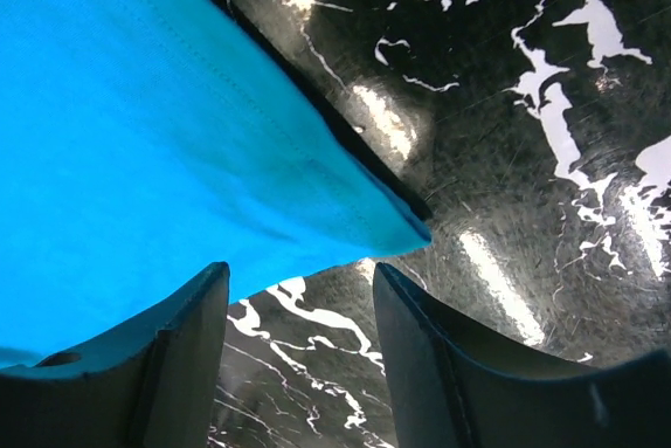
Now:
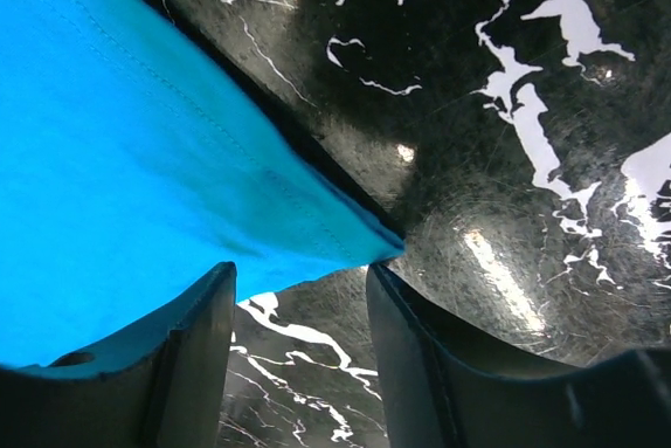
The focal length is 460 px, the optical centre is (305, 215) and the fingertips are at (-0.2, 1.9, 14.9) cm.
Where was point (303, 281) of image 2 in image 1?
[332, 266]
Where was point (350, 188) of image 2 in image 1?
[386, 177]
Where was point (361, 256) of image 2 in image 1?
[390, 244]
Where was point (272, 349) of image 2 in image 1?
[295, 334]
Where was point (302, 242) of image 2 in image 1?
[336, 228]
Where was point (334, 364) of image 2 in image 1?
[355, 349]
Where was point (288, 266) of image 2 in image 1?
[320, 251]
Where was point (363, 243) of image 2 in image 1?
[393, 231]
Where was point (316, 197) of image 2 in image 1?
[354, 184]
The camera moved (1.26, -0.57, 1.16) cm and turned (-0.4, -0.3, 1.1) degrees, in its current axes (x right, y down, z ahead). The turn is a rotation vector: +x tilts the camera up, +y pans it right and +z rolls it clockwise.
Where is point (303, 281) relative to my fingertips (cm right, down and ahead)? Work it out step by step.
Same point in image 1: (332, 266)
Lens distortion: small
With the camera's turn undone = (332, 266) rotated by (0.4, 0.3, -1.1) degrees = (335, 262)
Disparity in x = 335 − 303 = 32 px
Pixels from centre = 335 − 305 = 30 px
Depth = (focal length × move right − pixels from centre × move ahead) / disparity = (460 × 1.26 − 30 × 1.16) / 32 = (579.6 − 34.8) / 32 = 544.8 / 32 = 17.0 cm
Right of the camera = (x − centre x) × depth / focal length = (303 − 305) × 17.0 / 460 = -0.1 cm
Down from the camera = (y − centre y) × depth / focal length = (281 − 215) × 17.0 / 460 = 2.4 cm
From the fingertips = (right, down, depth) − fingertips = (-0.1, 2.4, 17.0) − (-0.2, 1.9, 14.9) = (0.1, 0.5, 2.1) cm
Is that point where the fingertips would close? no
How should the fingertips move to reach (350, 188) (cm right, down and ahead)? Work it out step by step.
Same point in image 1: (386, 177)
Lens distortion: small
With the camera's turn undone = (386, 177) rotated by (0.4, 0.3, -1.1) degrees = (388, 172)
Disparity in x = 388 − 350 = 38 px
Pixels from centre = 388 − 305 = 83 px
Depth = (focal length × move right − pixels from centre × move ahead) / disparity = (460 × 1.26 − 83 × 1.16) / 38 = (579.6 − 96.28) / 38 = 483.32 / 38 = 12.7 cm
Right of the camera = (x − centre x) × depth / focal length = (350 − 305) × 12.7 / 460 = 1.2 cm
Down from the camera = (y − centre y) × depth / focal length = (188 − 215) × 12.7 / 460 = -0.7 cm
From the fingertips = (right, down, depth) − fingertips = (1.2, -0.7, 12.7) − (-0.2, 1.9, 14.9) = (1.4, -2.6, -2.2) cm
Is that point where the fingertips would close? no
